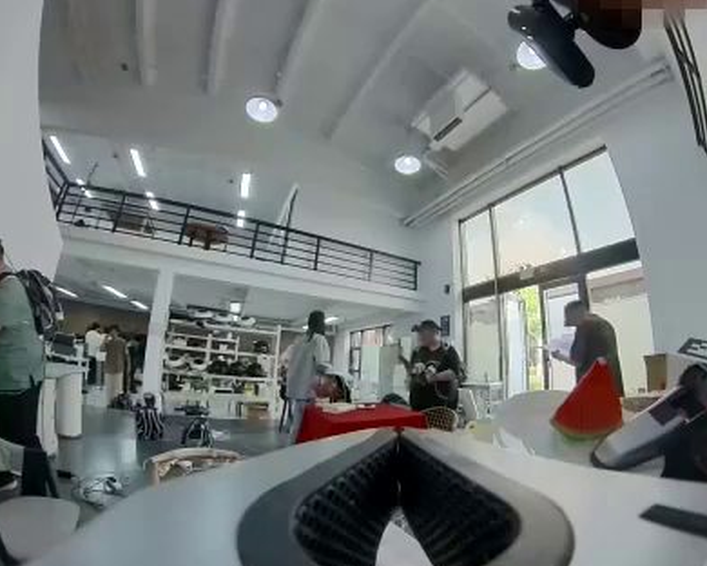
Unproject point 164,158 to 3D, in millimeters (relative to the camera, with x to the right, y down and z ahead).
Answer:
(-3575, -2299, 4531)

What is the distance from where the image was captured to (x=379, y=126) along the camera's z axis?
4.875 m

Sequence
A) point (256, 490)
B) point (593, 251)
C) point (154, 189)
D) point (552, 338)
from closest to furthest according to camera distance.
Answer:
point (256, 490) < point (593, 251) < point (552, 338) < point (154, 189)

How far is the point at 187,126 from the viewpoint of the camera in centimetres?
441.2

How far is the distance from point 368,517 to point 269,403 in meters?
5.049

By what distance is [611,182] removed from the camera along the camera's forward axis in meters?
2.951

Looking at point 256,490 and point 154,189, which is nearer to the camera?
point 256,490

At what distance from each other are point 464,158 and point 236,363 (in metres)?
5.661

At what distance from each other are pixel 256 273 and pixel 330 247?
5.198 feet

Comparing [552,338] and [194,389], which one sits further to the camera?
[194,389]

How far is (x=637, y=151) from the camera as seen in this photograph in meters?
2.363

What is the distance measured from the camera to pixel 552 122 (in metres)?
3.275

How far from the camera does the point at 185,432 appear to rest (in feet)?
7.995

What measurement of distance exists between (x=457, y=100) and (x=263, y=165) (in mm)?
3672

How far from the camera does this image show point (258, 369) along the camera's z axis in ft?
14.788

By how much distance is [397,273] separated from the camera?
615.1 centimetres

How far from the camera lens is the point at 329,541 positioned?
62mm

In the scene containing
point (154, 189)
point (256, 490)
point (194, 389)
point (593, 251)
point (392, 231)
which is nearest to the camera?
point (256, 490)

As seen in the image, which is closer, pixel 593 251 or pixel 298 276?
pixel 593 251

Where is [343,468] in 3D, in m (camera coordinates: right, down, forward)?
(-0.004, 0.056, 0.074)

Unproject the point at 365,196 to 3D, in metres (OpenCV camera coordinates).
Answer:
(0.234, -1.906, 5.959)

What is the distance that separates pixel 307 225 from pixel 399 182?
2.493m

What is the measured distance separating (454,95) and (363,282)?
12.382 feet
